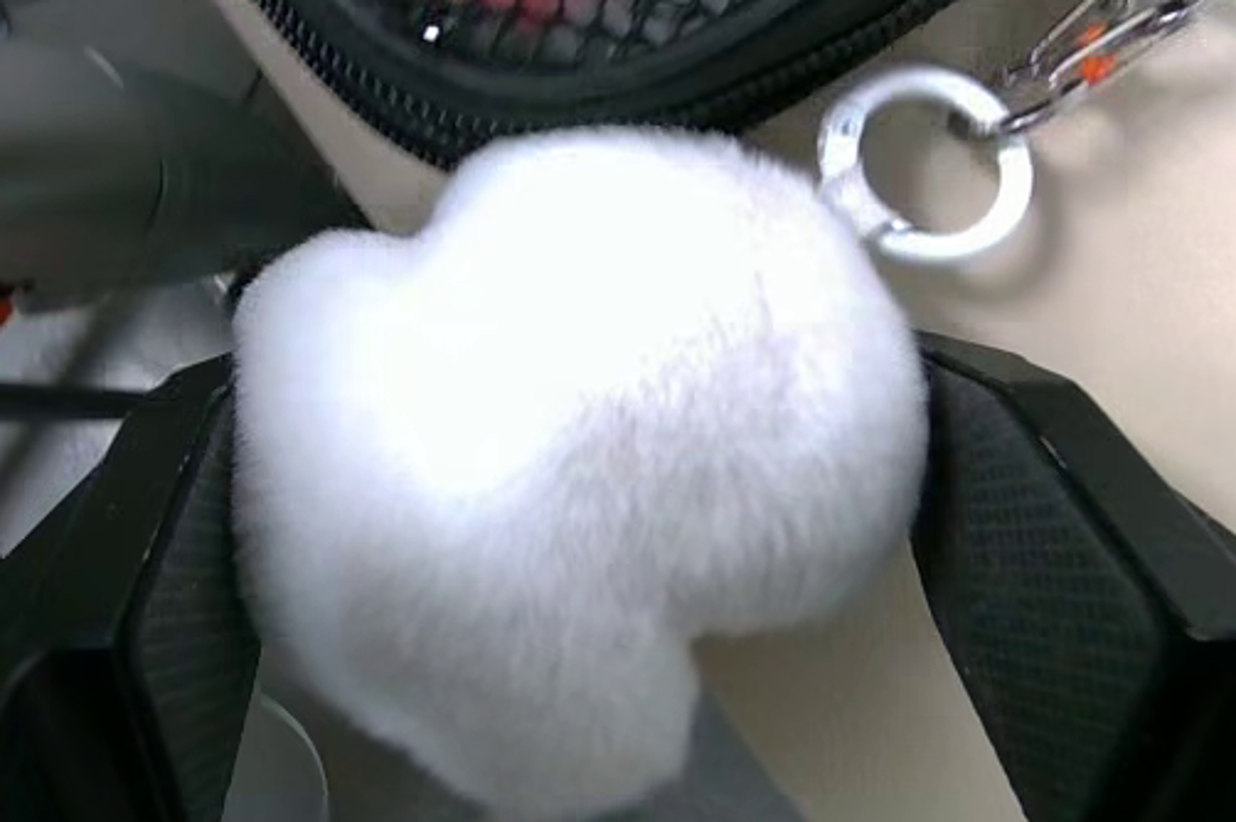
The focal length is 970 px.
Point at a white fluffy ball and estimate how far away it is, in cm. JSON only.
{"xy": [574, 458], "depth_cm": 7.1}
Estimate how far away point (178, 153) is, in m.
0.387
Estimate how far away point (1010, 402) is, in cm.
7.6
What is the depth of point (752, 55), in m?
0.099
